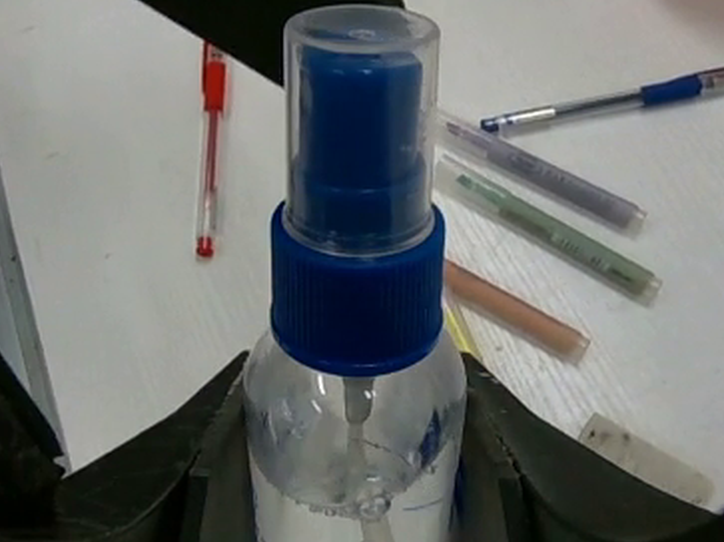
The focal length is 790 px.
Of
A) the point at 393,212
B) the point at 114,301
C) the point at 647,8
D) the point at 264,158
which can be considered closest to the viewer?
the point at 393,212

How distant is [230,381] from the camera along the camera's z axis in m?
0.123

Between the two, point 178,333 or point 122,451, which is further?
point 178,333

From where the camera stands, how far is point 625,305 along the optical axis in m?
0.355

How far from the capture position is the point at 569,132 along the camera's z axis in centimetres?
39.6

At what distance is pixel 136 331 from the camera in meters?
0.365

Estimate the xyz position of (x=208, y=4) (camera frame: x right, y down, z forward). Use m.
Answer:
(-0.028, -0.048, 0.140)

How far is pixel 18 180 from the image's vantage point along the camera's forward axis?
40.5cm

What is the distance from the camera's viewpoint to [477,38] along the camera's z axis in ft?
1.396

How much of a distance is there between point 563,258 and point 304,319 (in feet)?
0.954

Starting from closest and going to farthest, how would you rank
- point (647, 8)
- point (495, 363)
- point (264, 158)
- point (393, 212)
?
point (393, 212) → point (495, 363) → point (264, 158) → point (647, 8)

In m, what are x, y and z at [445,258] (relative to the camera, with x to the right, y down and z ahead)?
(0.039, -0.006, 0.363)

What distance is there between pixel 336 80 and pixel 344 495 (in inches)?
2.11

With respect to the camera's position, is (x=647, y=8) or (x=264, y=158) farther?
(x=647, y=8)

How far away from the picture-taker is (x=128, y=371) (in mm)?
357

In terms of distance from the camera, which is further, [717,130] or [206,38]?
[717,130]

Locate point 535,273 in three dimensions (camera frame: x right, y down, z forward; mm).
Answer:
(80, 1, 364)

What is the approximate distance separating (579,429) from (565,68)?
19.2 centimetres

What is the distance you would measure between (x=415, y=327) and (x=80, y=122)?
1.213ft

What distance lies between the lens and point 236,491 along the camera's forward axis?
0.355ft

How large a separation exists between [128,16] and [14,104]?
0.082m

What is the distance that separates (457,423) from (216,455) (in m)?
0.034

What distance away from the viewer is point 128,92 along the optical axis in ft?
1.396
